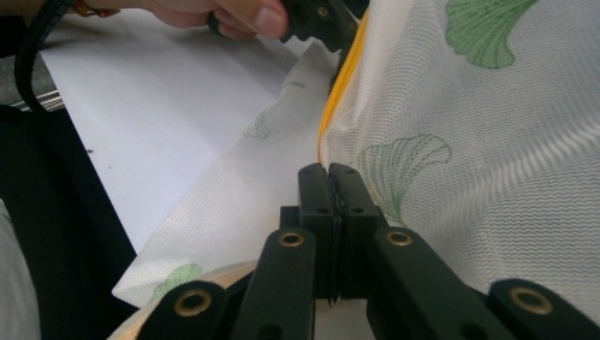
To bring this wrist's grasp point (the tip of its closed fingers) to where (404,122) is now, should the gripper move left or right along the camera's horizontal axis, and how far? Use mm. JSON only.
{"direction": "right", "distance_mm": 36}

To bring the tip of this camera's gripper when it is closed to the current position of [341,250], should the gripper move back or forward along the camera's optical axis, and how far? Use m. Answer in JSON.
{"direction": "back", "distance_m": 0.031}

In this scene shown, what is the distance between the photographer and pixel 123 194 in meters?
0.17

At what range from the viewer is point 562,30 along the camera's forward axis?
9.5 centimetres

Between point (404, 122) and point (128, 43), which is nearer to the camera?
point (404, 122)

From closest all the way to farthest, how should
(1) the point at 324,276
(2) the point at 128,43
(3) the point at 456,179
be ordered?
(1) the point at 324,276
(3) the point at 456,179
(2) the point at 128,43

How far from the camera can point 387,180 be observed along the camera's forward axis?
13.5 cm

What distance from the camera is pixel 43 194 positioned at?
222mm

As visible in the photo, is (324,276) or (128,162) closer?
(324,276)

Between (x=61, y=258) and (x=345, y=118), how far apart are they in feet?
0.66

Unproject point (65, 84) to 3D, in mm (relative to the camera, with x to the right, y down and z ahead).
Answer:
(-167, -61, 218)

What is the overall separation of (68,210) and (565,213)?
0.910ft

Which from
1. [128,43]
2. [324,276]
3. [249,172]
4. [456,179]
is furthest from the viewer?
[128,43]

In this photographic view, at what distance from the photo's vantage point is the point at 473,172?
108mm

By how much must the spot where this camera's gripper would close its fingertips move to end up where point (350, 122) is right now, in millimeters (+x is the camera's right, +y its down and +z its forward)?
(16, -29, 37)

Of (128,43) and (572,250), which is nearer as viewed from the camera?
(572,250)

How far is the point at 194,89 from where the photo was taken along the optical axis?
0.22m

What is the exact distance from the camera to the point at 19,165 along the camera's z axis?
9.20 inches

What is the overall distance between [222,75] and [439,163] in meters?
0.17

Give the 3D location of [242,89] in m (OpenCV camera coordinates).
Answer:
(-0.041, -0.058, 0.223)

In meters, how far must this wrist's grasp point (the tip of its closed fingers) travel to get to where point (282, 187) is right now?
0.07

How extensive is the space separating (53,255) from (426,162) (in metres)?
0.23

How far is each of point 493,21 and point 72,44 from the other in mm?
289

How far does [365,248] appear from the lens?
0.08 metres

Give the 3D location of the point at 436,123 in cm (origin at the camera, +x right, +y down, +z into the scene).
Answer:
(5.5, -1.8, 12.2)

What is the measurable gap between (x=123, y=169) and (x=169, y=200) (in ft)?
0.12

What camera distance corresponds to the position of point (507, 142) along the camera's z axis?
10.2 centimetres
